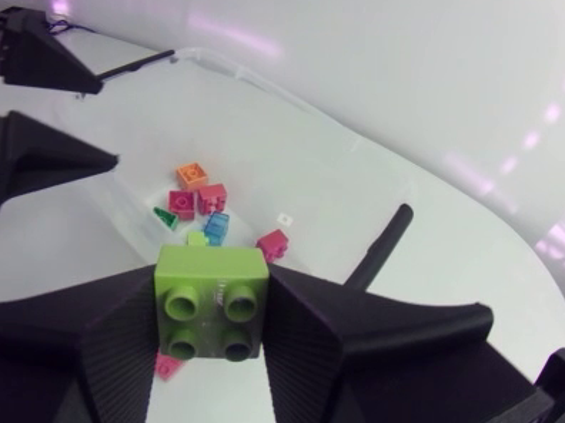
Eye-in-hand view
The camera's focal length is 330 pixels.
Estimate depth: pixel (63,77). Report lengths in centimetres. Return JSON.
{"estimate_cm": 17.6}
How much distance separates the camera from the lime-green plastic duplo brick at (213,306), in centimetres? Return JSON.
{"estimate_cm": 8.5}
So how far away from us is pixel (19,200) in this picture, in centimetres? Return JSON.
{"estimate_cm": 33.3}
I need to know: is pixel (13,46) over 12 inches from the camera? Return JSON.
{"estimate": false}
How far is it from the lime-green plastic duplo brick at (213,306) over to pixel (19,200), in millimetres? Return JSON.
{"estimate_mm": 416}
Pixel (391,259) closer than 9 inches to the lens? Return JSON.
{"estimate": false}
